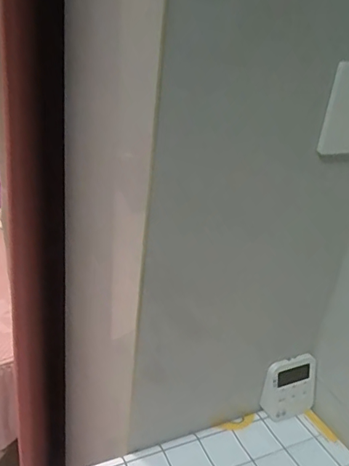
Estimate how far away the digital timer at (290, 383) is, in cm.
61.5
